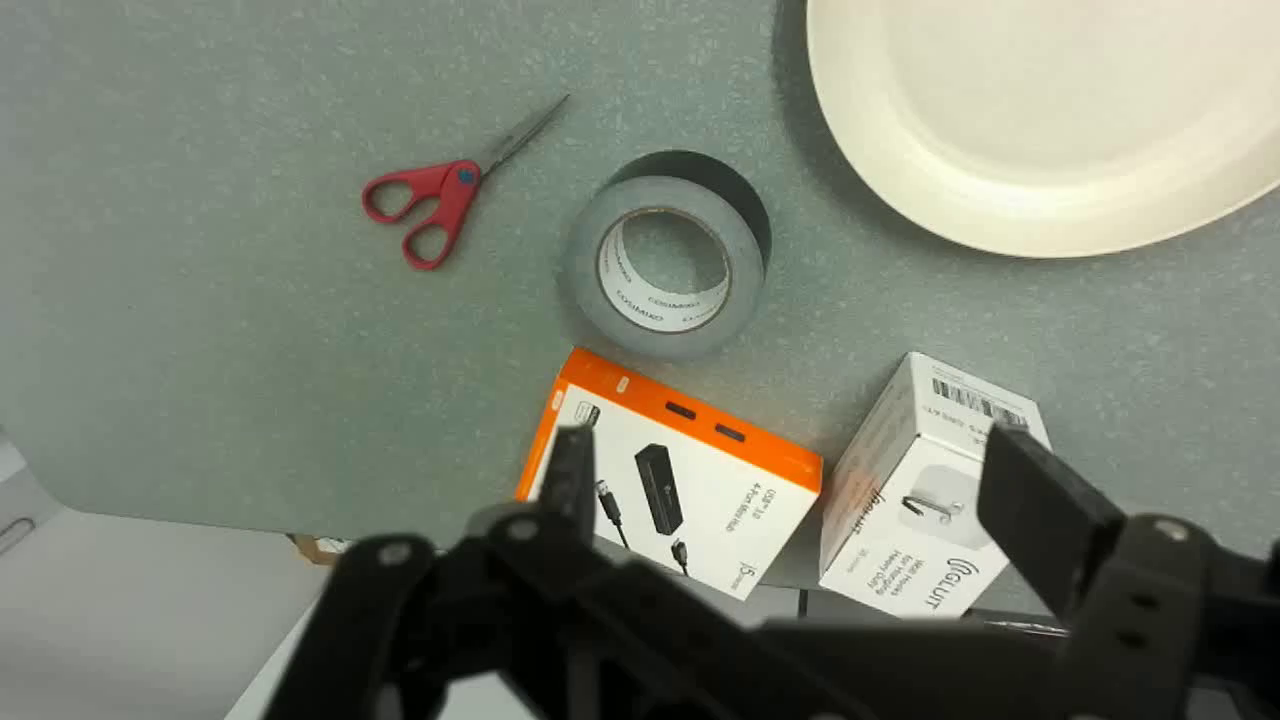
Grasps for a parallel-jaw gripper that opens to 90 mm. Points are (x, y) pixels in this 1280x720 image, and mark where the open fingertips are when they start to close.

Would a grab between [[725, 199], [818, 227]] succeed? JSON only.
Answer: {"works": false, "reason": "finger_hits_object"}

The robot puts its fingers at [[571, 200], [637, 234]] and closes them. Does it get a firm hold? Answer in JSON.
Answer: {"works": true}

